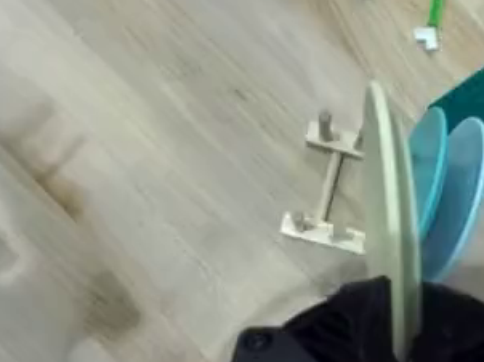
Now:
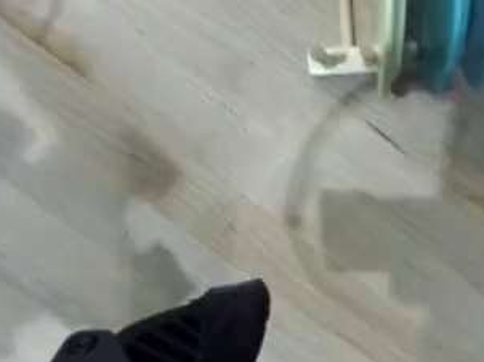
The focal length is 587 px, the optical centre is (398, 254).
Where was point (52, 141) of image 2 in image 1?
[22, 271]
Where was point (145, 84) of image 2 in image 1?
[129, 233]
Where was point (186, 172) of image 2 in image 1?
[147, 319]
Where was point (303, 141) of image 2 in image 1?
[265, 306]
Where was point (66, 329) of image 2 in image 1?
out of view
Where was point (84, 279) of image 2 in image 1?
out of view
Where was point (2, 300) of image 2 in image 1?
out of view
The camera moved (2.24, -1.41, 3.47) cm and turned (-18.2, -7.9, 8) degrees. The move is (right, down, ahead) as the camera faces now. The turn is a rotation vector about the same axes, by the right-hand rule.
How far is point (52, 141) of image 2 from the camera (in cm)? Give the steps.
In image 1: (22, 271)
Lens distortion: small
Without the rotation = (22, 271) rotated by (18.2, 7.9, -8) degrees = (112, 131)
Shift in x = 112 - 52 = 60 px
Pixels from centre = 112 - 398 = -286 px
Depth = (focal length * move right - pixels from centre * move ahead) / shift = (587 * 2.24 - (-286) * 3.47) / 60 = (1314.88 - (-992.42)) / 60 = 2307.3 / 60 = 38.5 cm
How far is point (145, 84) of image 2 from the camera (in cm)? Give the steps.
In image 1: (129, 233)
Lens distortion: small
Without the rotation = (129, 233) rotated by (18.2, 7.9, -8) degrees = (197, 78)
Shift in x = 197 - 145 = 52 px
Pixels from centre = 197 - 398 = -201 px
Depth = (focal length * move right - pixels from centre * move ahead) / shift = (587 * 2.24 - (-201) * 3.47) / 52 = (1314.88 - (-697.47)) / 52 = 2012.35 / 52 = 38.7 cm
